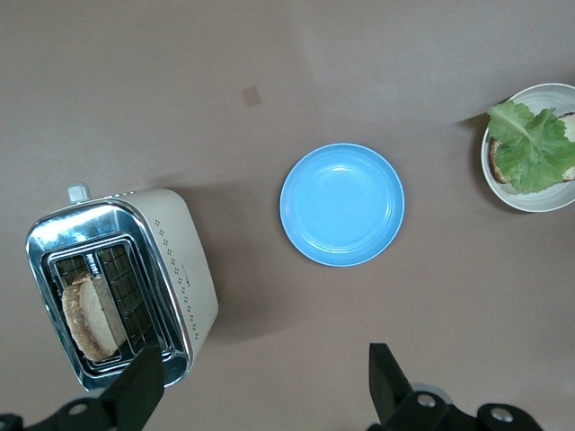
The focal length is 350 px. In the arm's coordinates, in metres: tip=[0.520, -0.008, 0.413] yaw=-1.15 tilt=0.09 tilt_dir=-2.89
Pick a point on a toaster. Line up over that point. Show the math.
Toaster: at (132, 240)
Going straight down, the gripper lands at: (287, 213)
Offset right in the image ≈ -0.177 m
Offset up in the image ≈ -0.002 m
Image right, in the arm's axes = (cos(yaw), sin(yaw)) = (cos(-1.15), sin(-1.15)) = (0.408, -0.913)
Image up, in the arm's axes = (-sin(yaw), cos(yaw)) = (0.913, 0.408)
Move = offset right × image right + offset up × image up = -0.177 × (0.408, -0.913) + (-0.002) × (0.913, 0.408) = (-0.074, 0.161) m
Target = tip + move = (0.520, -0.008) + (-0.074, 0.161) = (0.446, 0.153) m
Length of the move = √((-0.074)² + 0.161²) = 0.177 m
Already lined up (within 0.02 m)? 0.177 ≥ 0.02, so no
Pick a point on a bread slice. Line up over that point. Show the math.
Bread slice: at (91, 312)
Going straight down, the gripper lands at: (287, 213)
Offset right in the image ≈ -0.218 m
Offset up in the image ≈ -0.077 m
Image right, in the arm's axes = (cos(yaw), sin(yaw)) = (cos(-1.15), sin(-1.15)) = (0.408, -0.913)
Image up, in the arm's axes = (-sin(yaw), cos(yaw)) = (0.913, 0.408)
Move = offset right × image right + offset up × image up = -0.218 × (0.408, -0.913) + (-0.077) × (0.913, 0.408) = (-0.159, 0.168) m
Target = tip + move = (0.520, -0.008) + (-0.159, 0.168) = (0.361, 0.160) m
Length of the move = √((-0.159)² + 0.168²) = 0.231 m
Already lined up (within 0.02 m)? 0.231 ≥ 0.02, so no
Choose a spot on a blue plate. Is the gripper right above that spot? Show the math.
Blue plate: at (342, 201)
Going straight down, the gripper lands at: (287, 213)
Offset right in the image ≈ 0.089 m
Offset up in the image ≈ 0.016 m
Image right, in the arm's axes = (cos(yaw), sin(yaw)) = (cos(-1.15), sin(-1.15)) = (0.408, -0.913)
Image up, in the arm's axes = (-sin(yaw), cos(yaw)) = (0.913, 0.408)
Move = offset right × image right + offset up × image up = 0.089 × (0.408, -0.913) + 0.016 × (0.913, 0.408) = (0.051, -0.075) m
Target = tip + move = (0.520, -0.008) + (0.051, -0.075) = (0.571, -0.083) m
Length of the move = √(0.051² + (-0.075)²) = 0.091 m
Lined up (within 0.02 m)? 0.091 ≥ 0.02, so no
